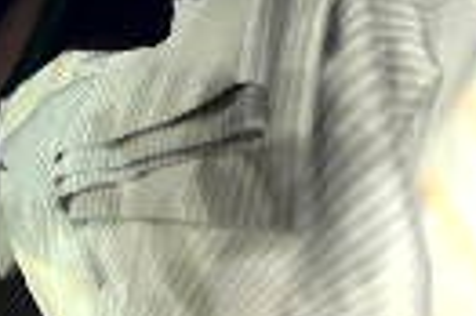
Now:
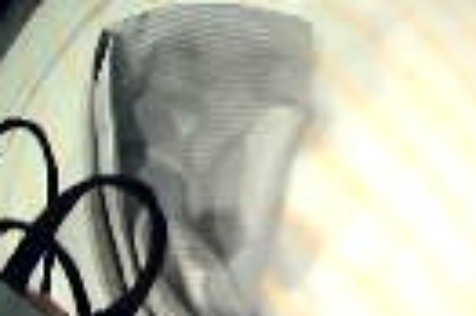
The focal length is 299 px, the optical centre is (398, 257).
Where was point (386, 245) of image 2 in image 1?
out of view
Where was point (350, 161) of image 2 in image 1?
out of view
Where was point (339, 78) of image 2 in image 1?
out of view
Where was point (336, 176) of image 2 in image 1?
out of view
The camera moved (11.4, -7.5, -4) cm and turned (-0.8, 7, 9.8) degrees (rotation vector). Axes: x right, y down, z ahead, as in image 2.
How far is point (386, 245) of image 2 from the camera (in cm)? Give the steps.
Same point in image 1: out of view, so can't triangulate
Depth ≈ 29.0 cm
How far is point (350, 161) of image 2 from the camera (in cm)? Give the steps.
Same point in image 1: out of view, so can't triangulate
Depth ≈ 27.2 cm
